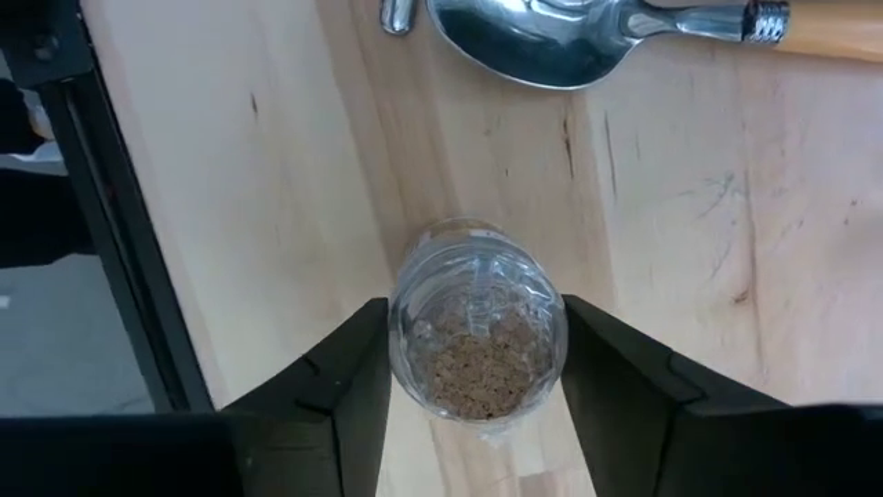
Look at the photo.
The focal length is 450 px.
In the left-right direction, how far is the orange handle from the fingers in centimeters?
right by 10.5

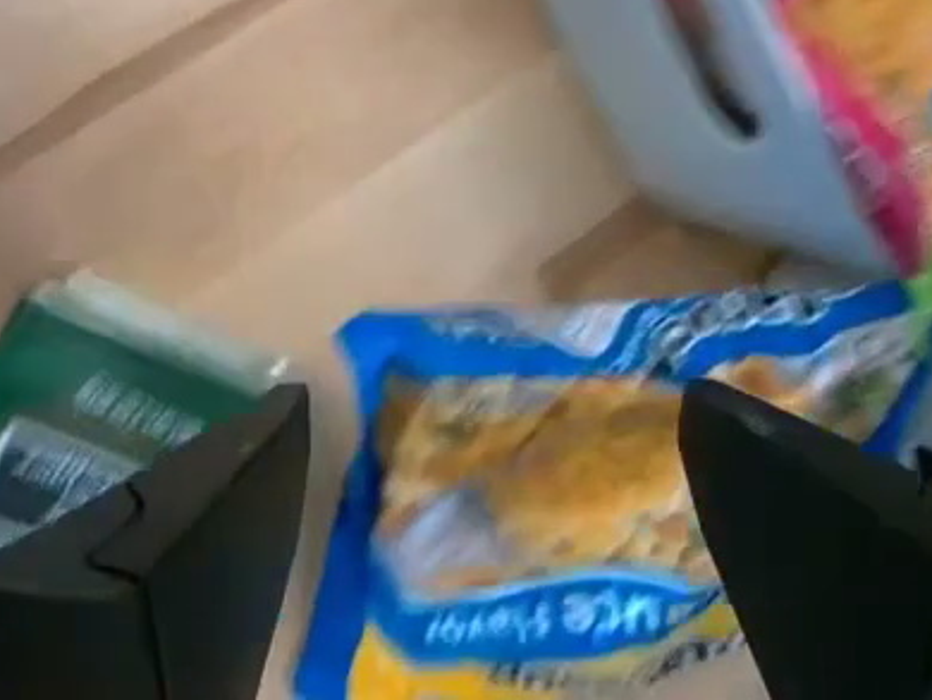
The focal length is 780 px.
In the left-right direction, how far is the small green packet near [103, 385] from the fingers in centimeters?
left by 7.1

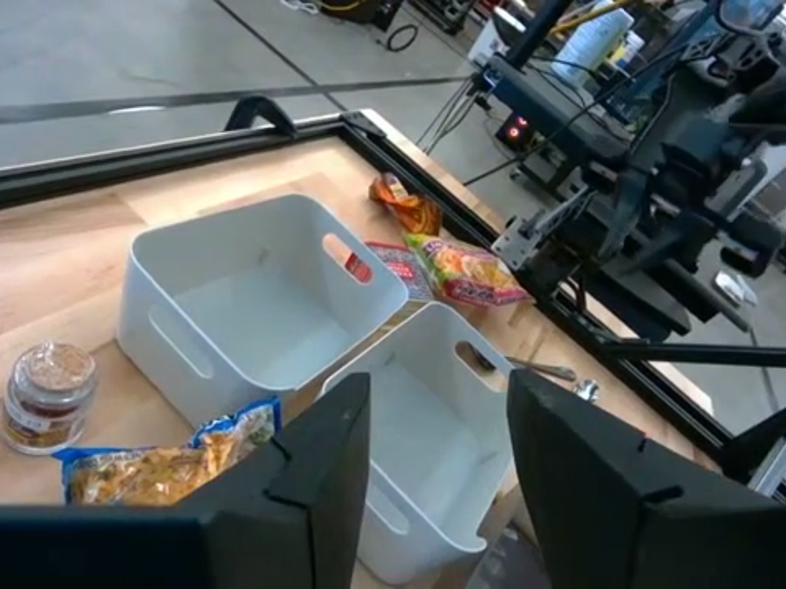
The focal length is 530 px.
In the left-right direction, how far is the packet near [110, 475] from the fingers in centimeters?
left by 14.1

